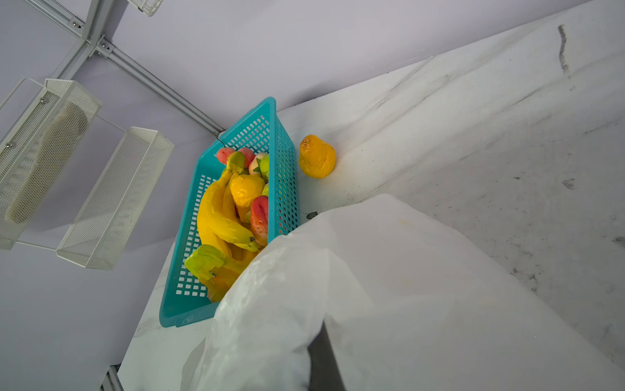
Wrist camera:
**Question:** Where along the depth axis is the spot at pixel [556, 69], counting from the camera?
[A] 277 millimeters [B] 132 millimeters [C] 63 millimeters [D] 580 millimeters
**Answer:** A

**Question:** From the camera, how far is the spot at pixel [190, 81]?
[A] 1447 millimeters [B] 300 millimeters [C] 659 millimeters
**Answer:** C

**Question:** Does the spot at pixel [484, 80] appear closer to the camera than the spot at pixel [123, 31] in this picture?
[A] No [B] Yes
**Answer:** B

**Question:** which one closer to camera, the spot at pixel [49, 287] or the spot at pixel [386, 34]?
[A] the spot at pixel [386, 34] [B] the spot at pixel [49, 287]
**Answer:** A

**Question:** I want to know how far the spot at pixel [107, 37] is from the camera.
[A] 584 millimeters [B] 133 millimeters [C] 279 millimeters [D] 64 millimeters
**Answer:** A

